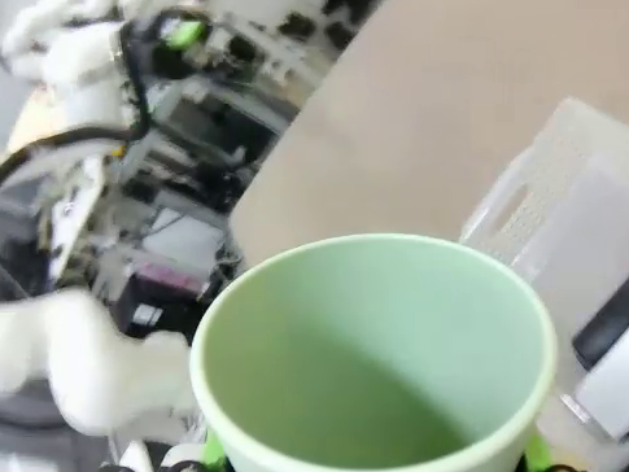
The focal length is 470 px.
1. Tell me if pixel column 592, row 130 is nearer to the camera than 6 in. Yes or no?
No
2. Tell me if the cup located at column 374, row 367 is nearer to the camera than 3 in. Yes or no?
No
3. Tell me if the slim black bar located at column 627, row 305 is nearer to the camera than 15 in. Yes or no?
Yes
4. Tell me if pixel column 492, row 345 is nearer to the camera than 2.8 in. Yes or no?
No
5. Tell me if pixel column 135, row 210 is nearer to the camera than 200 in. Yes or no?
Yes
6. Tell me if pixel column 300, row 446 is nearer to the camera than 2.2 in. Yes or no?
No
